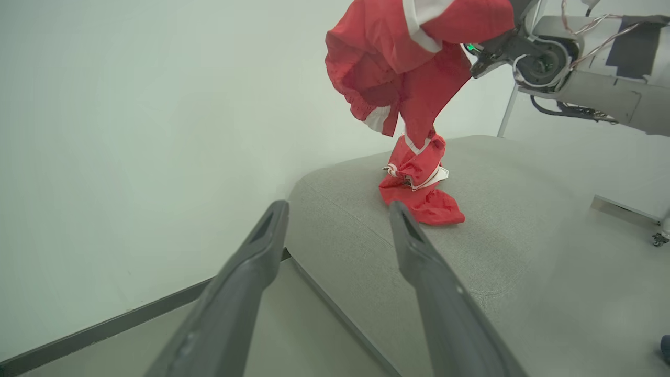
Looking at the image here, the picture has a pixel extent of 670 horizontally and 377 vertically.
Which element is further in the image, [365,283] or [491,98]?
[491,98]

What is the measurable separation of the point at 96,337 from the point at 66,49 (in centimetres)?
60.8

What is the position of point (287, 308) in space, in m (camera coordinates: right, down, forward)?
(-0.139, 0.296, 0.703)

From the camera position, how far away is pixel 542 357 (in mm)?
620

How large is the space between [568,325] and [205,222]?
41.25 inches

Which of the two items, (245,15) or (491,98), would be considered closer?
(245,15)

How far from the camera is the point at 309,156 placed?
0.739 meters

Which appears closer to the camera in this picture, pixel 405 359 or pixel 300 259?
pixel 405 359

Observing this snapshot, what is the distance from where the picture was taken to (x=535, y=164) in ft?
2.872

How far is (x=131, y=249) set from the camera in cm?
54.1

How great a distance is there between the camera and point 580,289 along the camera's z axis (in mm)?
847

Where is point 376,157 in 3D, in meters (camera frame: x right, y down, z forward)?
(0.126, -0.142, 0.830)

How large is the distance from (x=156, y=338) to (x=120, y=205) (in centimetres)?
33.4

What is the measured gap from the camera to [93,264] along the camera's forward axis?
1.655 feet

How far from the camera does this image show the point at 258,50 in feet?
1.737

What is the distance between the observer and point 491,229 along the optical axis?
1.639 ft

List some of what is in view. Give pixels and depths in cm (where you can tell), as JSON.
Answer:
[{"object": "red clothing", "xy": [403, 57]}, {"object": "grey seat", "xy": [502, 220], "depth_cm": 53.1}]

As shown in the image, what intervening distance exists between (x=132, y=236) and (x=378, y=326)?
54.6 centimetres
